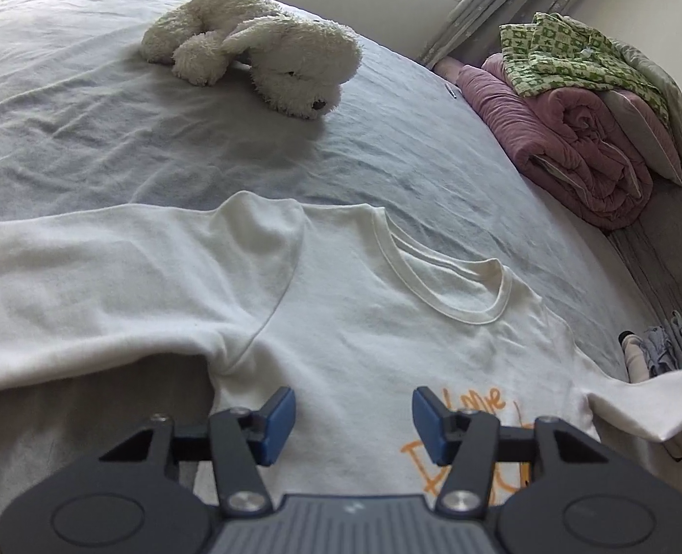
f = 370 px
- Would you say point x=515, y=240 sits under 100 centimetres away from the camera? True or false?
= True
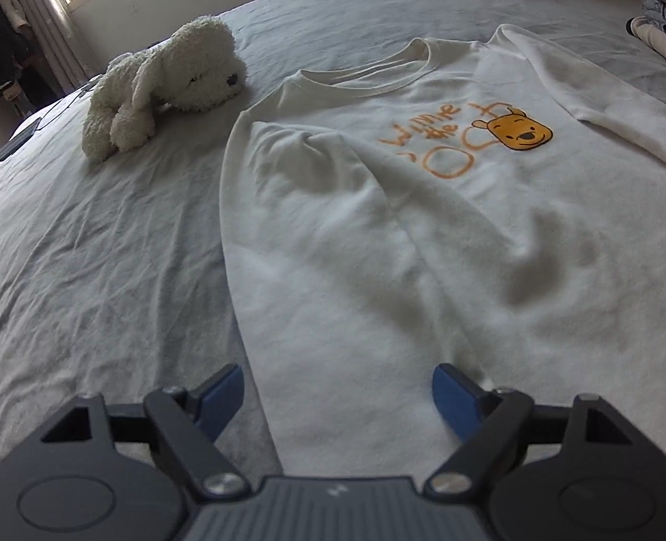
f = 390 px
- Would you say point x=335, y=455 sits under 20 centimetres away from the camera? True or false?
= True
